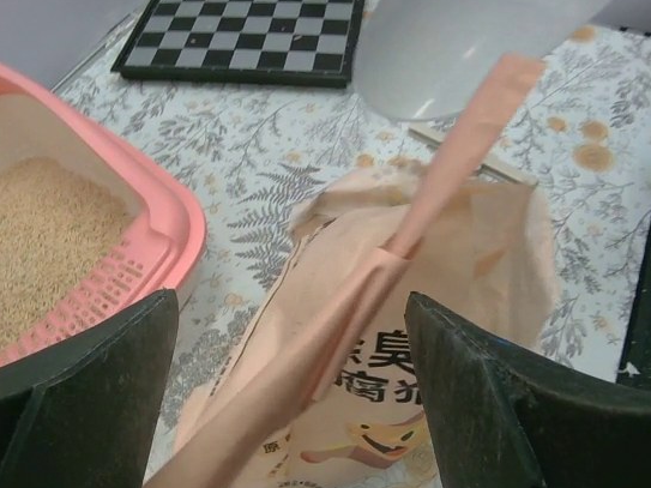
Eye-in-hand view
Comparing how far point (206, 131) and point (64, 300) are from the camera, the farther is point (206, 131).
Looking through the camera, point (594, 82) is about 22.7 inches away.
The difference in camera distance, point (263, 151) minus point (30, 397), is 18.6 inches.
